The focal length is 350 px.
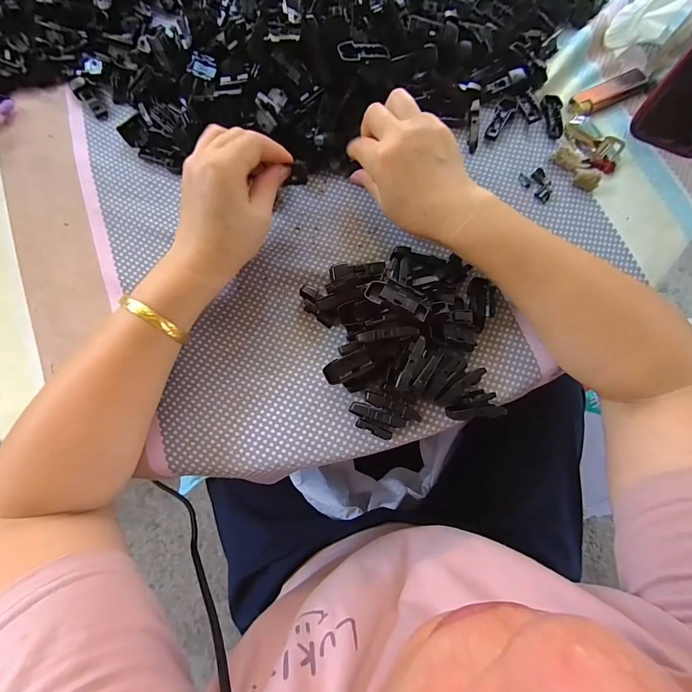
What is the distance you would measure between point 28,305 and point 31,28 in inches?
11.07

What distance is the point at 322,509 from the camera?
48.4cm

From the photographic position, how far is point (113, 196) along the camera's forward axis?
1.060 ft

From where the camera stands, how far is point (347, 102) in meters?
0.31

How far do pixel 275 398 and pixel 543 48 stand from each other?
43.8 cm

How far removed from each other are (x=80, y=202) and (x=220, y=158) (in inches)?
7.35

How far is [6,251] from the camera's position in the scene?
312mm

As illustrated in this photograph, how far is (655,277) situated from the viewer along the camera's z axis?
30.7cm

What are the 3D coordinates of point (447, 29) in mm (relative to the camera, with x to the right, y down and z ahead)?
(91, -284, 311)

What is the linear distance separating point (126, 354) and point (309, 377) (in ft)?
0.43

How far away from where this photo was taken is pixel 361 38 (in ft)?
0.99

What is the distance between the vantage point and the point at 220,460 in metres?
0.27

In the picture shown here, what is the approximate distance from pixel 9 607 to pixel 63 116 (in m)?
0.41

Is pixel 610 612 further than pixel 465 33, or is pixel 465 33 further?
pixel 465 33

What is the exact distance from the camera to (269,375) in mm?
288

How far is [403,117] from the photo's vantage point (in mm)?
265

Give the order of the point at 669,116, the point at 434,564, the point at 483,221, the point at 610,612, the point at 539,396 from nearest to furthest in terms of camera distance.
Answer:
the point at 610,612, the point at 483,221, the point at 434,564, the point at 669,116, the point at 539,396

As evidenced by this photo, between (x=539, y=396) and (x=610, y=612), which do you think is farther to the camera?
(x=539, y=396)

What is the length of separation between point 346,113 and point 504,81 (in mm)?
164

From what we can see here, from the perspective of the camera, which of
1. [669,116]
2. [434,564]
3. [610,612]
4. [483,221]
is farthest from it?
[669,116]

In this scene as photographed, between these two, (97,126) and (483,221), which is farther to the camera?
(97,126)

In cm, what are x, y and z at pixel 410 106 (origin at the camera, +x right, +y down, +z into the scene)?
(4.9, -18.4, 26.6)

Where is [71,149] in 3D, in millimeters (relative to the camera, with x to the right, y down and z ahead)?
(-263, -188, 331)
